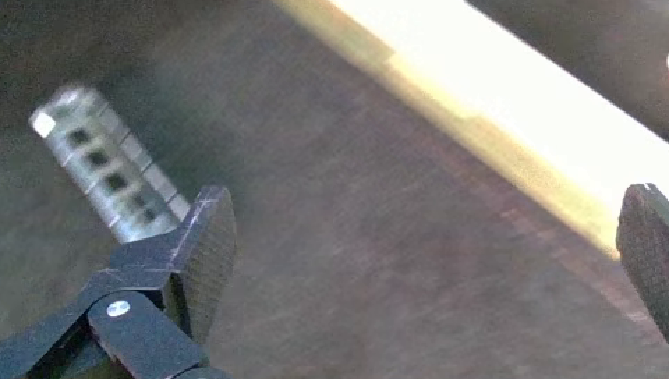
From this vantage point, how far off is the container at pixel <108, 163>? Give it in inches. Number only. Answer: 14
How far apart, point to point, are the container at pixel <108, 163> and point <324, 349>? Give it in inches. Number only. Answer: 6
distance camera point <194, 64>
Give it in inches. Number only. Answer: 16
please estimate depth for point <590, 134>
Give it in inches. Number only. Answer: 20
distance point <527, 11> and point <666, 128>
Give it in inches. Number only. Answer: 15
